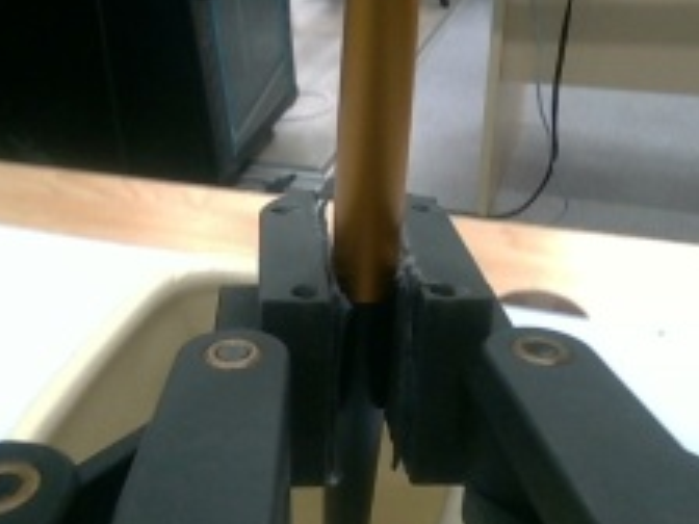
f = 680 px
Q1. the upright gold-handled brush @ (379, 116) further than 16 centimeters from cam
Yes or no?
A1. no

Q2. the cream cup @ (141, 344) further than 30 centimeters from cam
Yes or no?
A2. no

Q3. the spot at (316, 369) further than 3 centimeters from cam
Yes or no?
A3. yes

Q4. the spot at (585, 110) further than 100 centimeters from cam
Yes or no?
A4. yes

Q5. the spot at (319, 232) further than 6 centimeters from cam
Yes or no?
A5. yes

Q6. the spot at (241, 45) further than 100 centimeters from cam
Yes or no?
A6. yes

